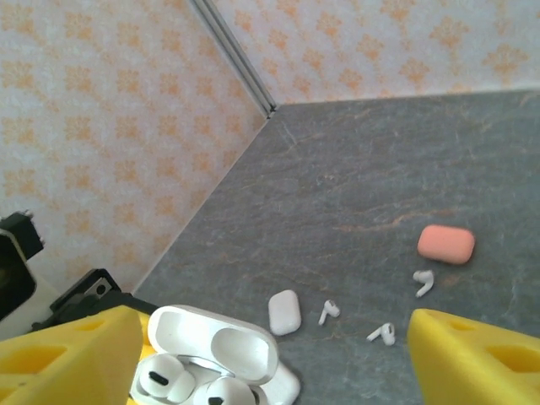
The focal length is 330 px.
How close are the fingertips to the coral case at (445, 244), distance-wise? Tell me briefly. Roughly 362mm.
Could you estimate how far the closed white case at (284, 311) is from the camera? Tell me briefly. Estimated at 448mm.
The closed white case at (284, 311) is to the right of the end effector, true? Answer yes or no. yes
